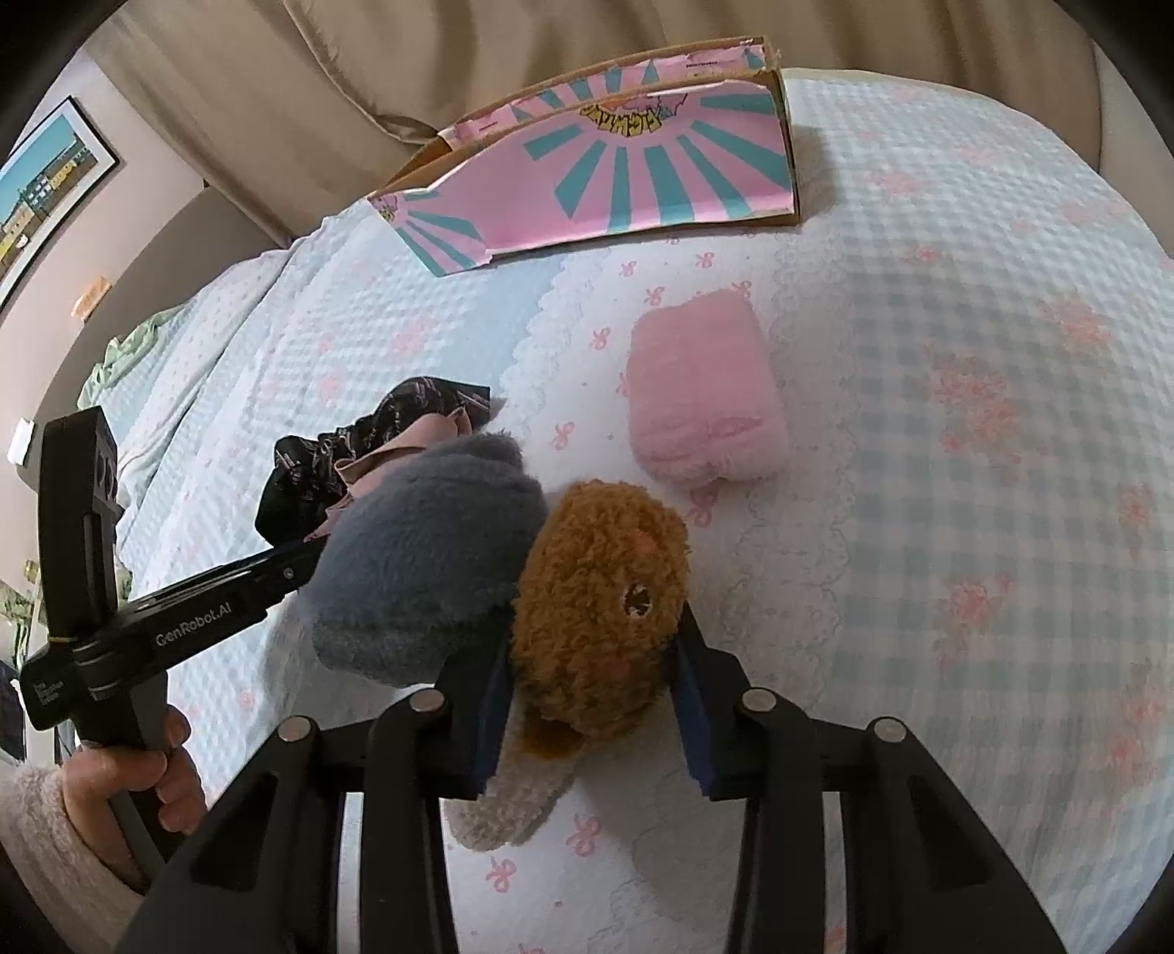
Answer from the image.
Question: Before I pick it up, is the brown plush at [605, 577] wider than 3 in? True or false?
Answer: False.

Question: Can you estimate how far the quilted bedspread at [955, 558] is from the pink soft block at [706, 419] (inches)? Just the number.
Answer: 3.9

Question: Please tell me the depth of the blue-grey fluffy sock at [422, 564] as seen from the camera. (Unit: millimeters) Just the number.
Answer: 107

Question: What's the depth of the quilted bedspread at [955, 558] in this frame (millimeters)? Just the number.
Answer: 112

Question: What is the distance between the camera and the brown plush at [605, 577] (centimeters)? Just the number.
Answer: 9.9

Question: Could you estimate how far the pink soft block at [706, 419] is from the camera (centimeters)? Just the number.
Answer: 14.1

